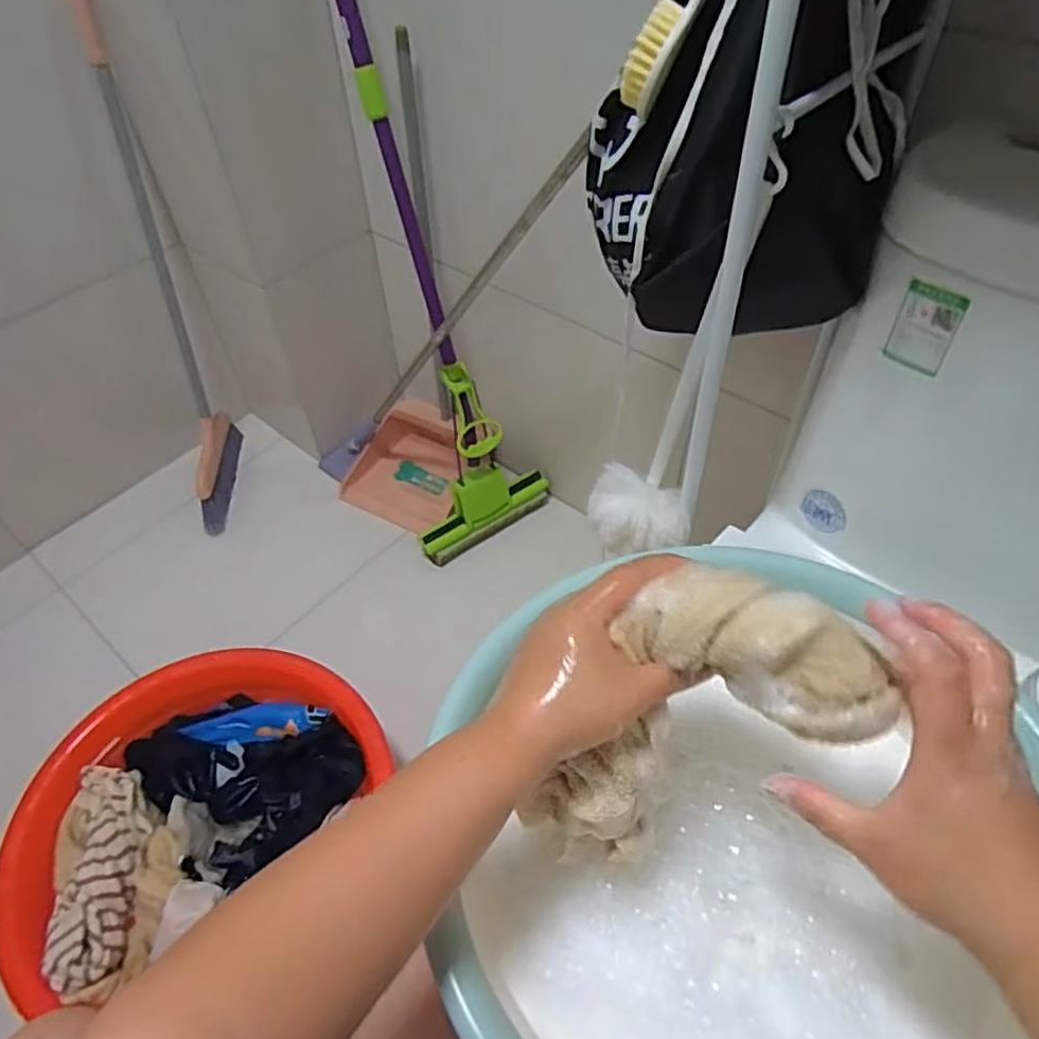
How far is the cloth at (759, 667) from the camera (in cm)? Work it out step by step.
Opposite edges: (517, 814), (877, 646)
Real span ≈ 21.6 cm
Span in pixels = √((877 - 517)² + (814 - 646)²) = 397 px
Focal length ≈ 690 px
Distance = focal length · real span / span in pixels = 690 · 21.6 / 397 = 37.5 cm
